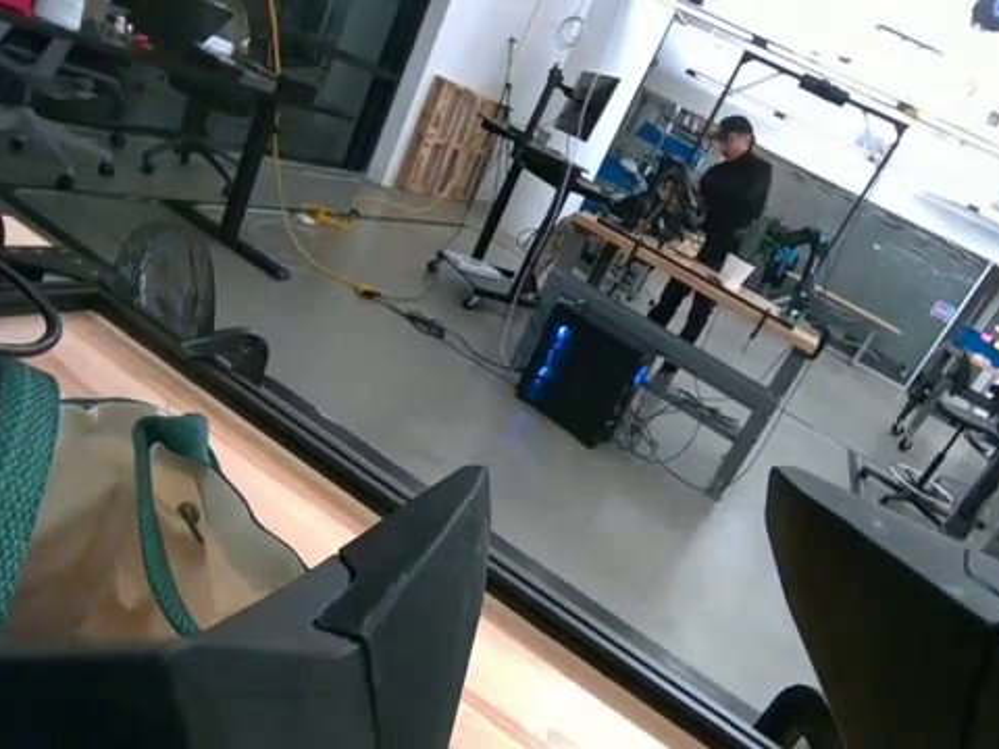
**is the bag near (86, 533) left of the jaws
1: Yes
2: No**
1

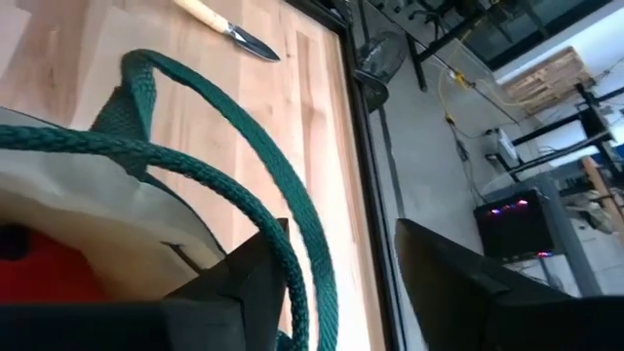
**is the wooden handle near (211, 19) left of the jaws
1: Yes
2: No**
1

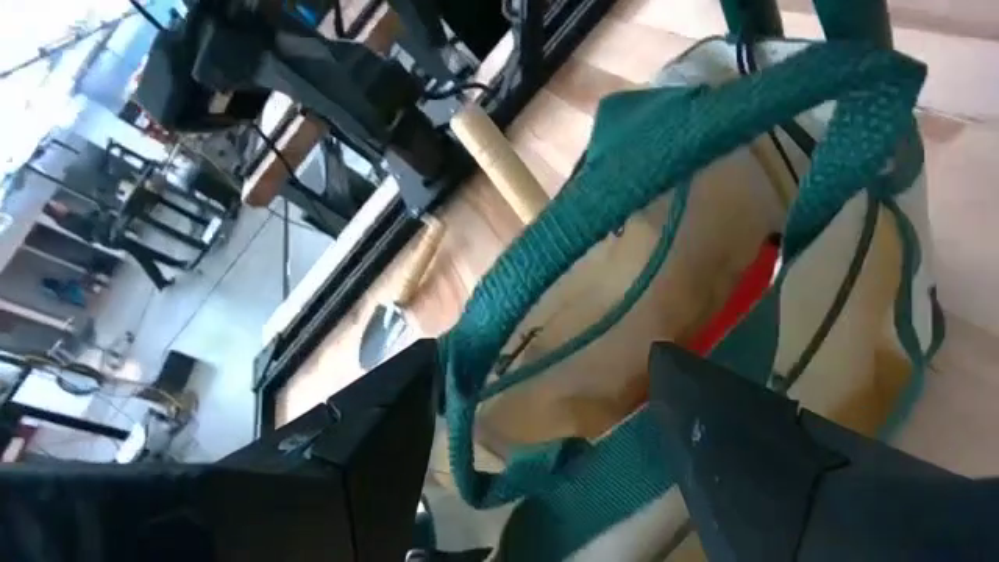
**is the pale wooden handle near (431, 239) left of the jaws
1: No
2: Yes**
2

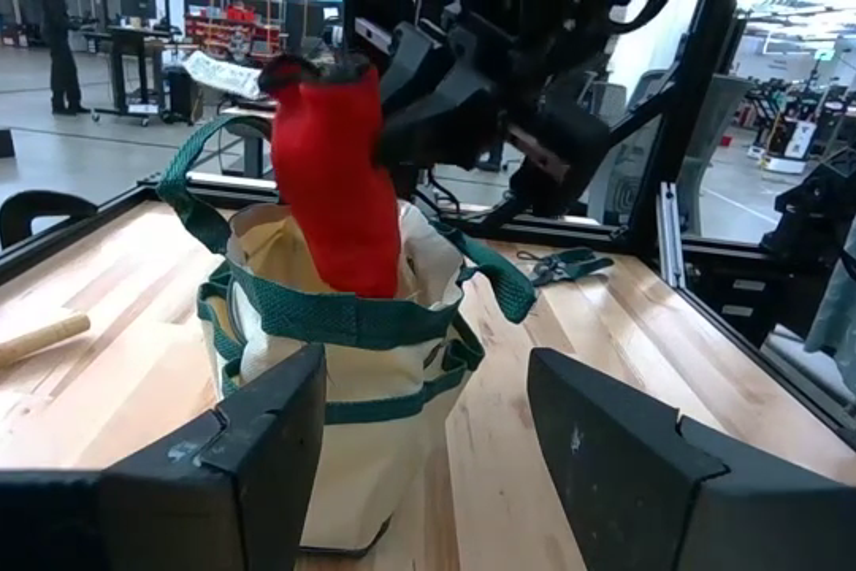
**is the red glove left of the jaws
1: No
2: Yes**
2

